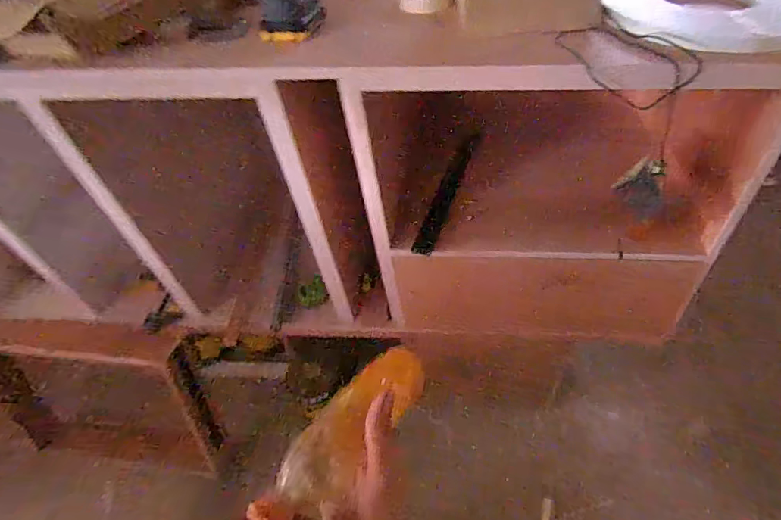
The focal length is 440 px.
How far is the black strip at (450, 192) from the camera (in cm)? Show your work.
Opposite edges: (474, 130), (420, 254)
True size ≈ 25.9 cm
Size in the image = √((474 - 420)² + (254 - 130)²) = 135 px
Depth = focal length · true size / size in the image = 440 · 25.9 / 135 = 84.4 cm
